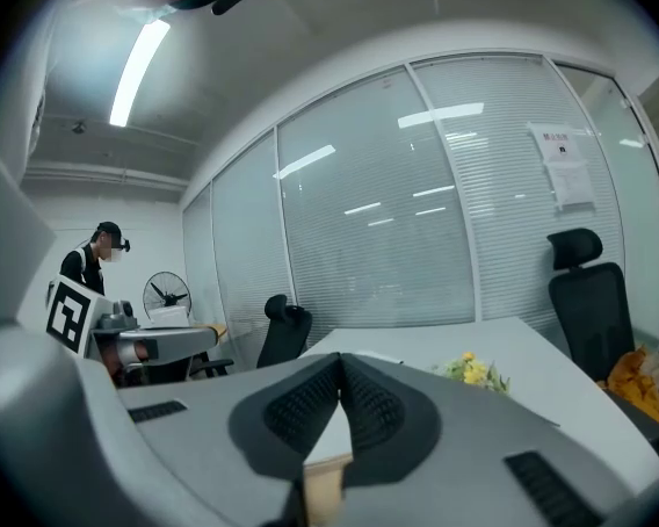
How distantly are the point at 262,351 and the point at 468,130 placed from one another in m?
1.850

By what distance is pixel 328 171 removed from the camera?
1034 mm

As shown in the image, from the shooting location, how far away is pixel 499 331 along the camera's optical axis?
51.1 centimetres

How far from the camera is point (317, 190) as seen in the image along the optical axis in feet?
3.541

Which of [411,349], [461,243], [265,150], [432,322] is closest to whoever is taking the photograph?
[411,349]

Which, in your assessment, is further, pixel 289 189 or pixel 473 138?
pixel 289 189

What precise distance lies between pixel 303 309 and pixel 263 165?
3.920 ft

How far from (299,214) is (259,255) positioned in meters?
0.504

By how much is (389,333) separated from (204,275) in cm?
216.6

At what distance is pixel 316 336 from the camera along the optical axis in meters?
1.143

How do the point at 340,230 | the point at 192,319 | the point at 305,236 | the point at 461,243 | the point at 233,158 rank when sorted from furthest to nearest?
the point at 192,319 → the point at 233,158 → the point at 305,236 → the point at 340,230 → the point at 461,243

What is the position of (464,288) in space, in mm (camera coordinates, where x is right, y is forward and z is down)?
(651, 701, 120)

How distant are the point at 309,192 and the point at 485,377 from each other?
4.021 ft

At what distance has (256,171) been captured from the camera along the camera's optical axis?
1.364 metres

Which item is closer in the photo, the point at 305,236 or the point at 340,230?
the point at 340,230

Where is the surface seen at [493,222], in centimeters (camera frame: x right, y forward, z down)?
(76.9, 61.6, -20.1)

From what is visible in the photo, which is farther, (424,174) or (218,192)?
(218,192)

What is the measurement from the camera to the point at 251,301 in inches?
57.74

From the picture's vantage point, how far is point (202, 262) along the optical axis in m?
1.953

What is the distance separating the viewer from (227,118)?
168.1cm

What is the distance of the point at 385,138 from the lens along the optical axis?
84.6 cm

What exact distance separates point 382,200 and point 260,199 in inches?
38.46

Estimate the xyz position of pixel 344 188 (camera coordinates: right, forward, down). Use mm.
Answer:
(82, 990, -445)
